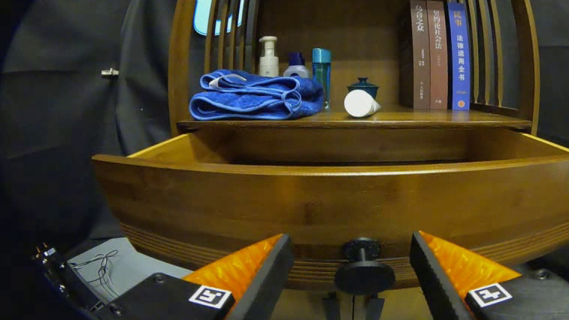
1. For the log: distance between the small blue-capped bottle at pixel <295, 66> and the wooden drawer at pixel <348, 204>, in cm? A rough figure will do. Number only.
44
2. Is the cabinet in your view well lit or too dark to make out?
Well lit
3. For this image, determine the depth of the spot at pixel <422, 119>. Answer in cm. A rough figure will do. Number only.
27
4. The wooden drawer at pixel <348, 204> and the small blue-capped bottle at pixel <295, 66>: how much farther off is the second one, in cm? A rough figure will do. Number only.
35
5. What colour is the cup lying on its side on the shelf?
The cup lying on its side is white.
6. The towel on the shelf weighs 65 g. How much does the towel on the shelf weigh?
The towel on the shelf weighs 65 g.
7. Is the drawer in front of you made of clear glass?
No, the drawer in front of you is brown wood, not clear glass.
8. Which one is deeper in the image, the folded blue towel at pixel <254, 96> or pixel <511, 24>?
pixel <511, 24>
